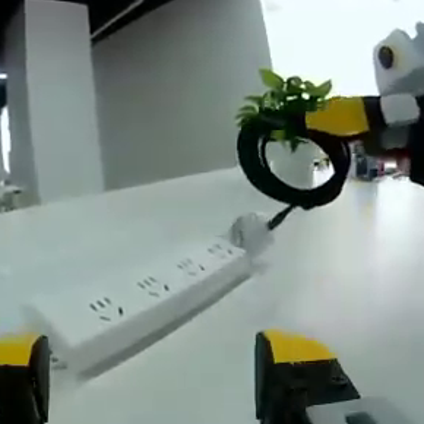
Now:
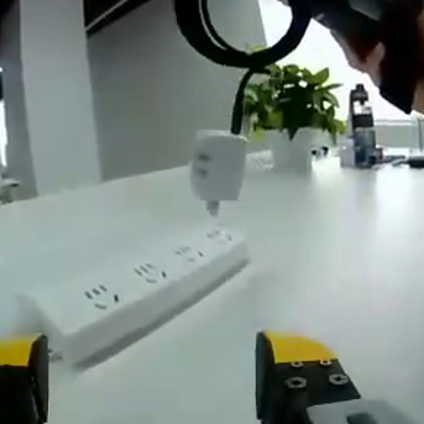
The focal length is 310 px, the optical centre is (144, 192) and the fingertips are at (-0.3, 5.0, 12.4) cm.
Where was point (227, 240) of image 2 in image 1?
[228, 254]
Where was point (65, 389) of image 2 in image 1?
[69, 396]
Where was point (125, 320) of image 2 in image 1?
[129, 331]
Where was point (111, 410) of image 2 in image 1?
[114, 417]
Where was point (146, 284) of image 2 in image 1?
[149, 297]
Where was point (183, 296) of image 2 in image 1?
[185, 308]
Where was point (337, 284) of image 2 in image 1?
[337, 292]
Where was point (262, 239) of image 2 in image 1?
[263, 252]
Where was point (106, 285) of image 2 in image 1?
[110, 298]
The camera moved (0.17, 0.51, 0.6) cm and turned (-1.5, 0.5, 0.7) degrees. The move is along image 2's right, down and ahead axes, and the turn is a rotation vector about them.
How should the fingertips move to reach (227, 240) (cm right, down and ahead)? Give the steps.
In image 1: (228, 254)
Lens distortion: small
Without the rotation = (228, 254) rotated by (1.5, -0.5, -0.7) degrees = (225, 244)
Parallax in y = 244 - 240 = 4 px, too small to triangulate
Depth by eye ~ 28.3 cm
Right of the camera ~ 7.8 cm
Down from the camera ~ 4.5 cm
Offset = (right, down, depth) - fingertips = (7.8, 4.5, 28.3) - (-0.3, 5.0, 12.4) = (8.1, -0.5, 15.9) cm
Is that point where the fingertips would close? no
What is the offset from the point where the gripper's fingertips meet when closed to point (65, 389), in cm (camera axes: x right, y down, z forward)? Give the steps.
In image 1: (69, 396)
Lens distortion: too large to triangulate
Depth by eye ~ 14.6 cm
Right of the camera ~ -4.5 cm
Down from the camera ~ 11.2 cm
Offset = (right, down, depth) - fingertips = (-4.5, 11.2, 14.6) - (-0.3, 5.0, 12.4) = (-4.2, 6.2, 2.2) cm
Is that point where the fingertips would close? no
